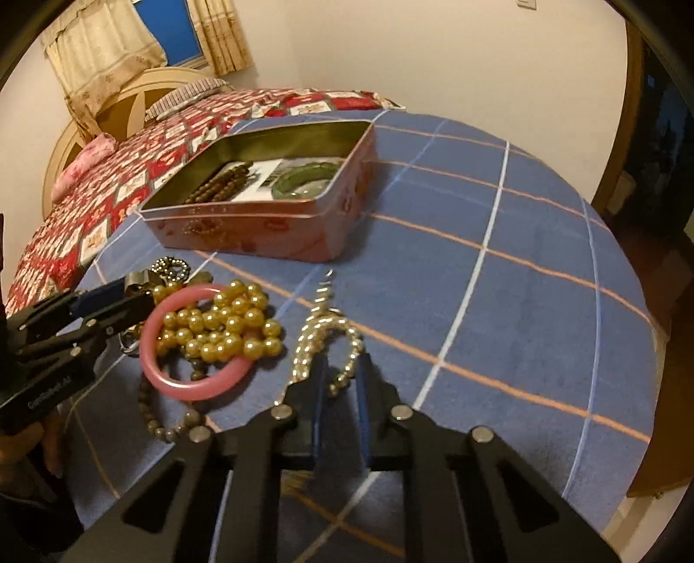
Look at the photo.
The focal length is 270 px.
Need the farther of the spot at (x=374, y=218) and the spot at (x=379, y=342) from the camera.

the spot at (x=374, y=218)

Give an estimate of the distance between the spot at (x=379, y=342) and the spot at (x=374, y=218).

about 101 mm

Would the spot at (x=193, y=140) be farther from the viewpoint than the spot at (x=334, y=226)? Write 1 for yes and 0 for no.

1

From this vantage point, how far off is the spot at (x=174, y=370)?

about 139 mm

Would you say the spot at (x=267, y=244) or the spot at (x=530, y=169) is farther from the camera?

the spot at (x=530, y=169)

